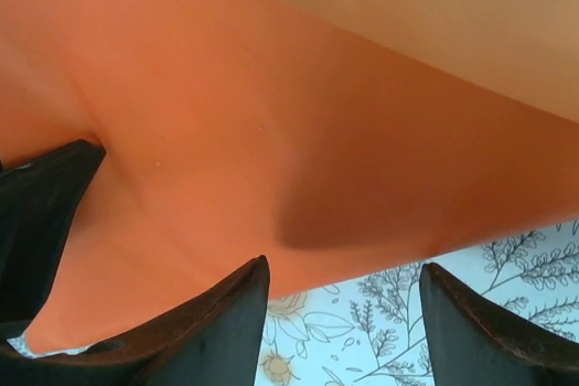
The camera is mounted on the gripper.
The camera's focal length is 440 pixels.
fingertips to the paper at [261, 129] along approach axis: 4.1 cm.
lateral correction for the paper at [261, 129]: Left.
